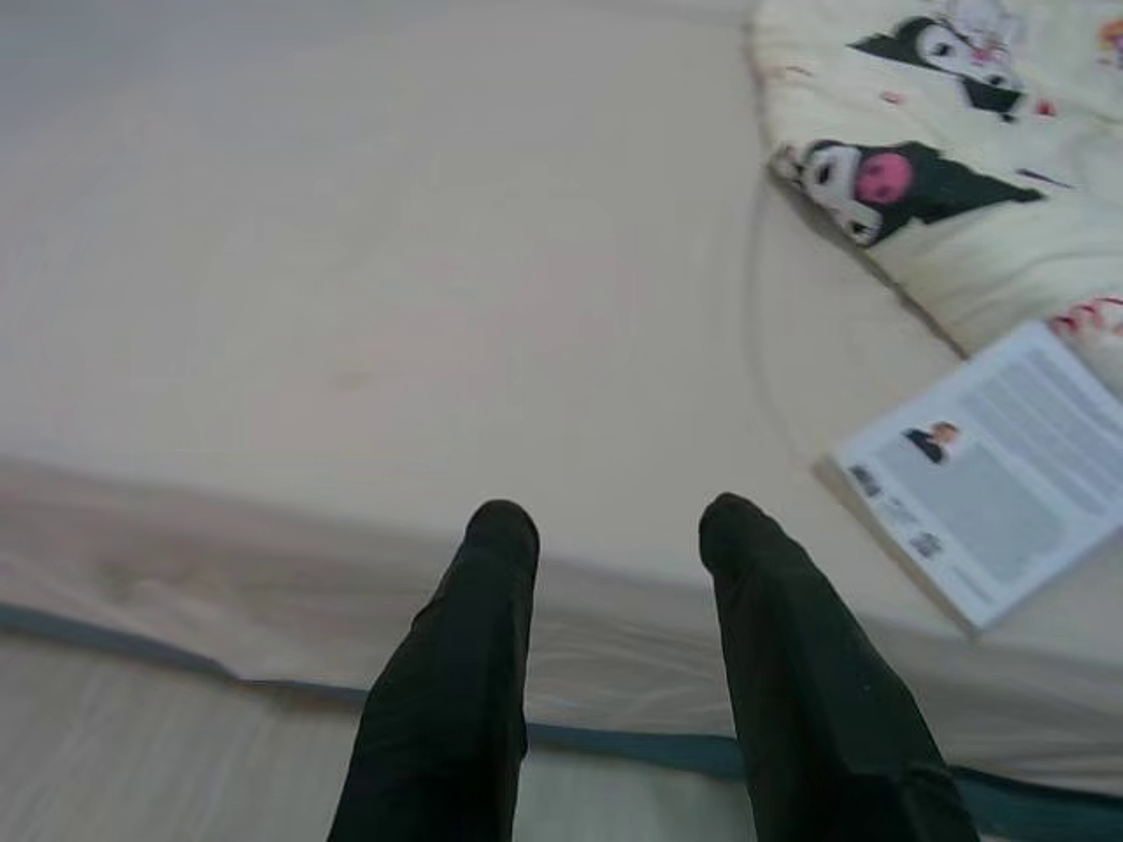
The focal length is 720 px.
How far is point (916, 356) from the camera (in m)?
0.56
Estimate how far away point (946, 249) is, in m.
0.55
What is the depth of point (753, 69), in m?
0.84
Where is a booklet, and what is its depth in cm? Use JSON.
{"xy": [999, 472], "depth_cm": 46.2}
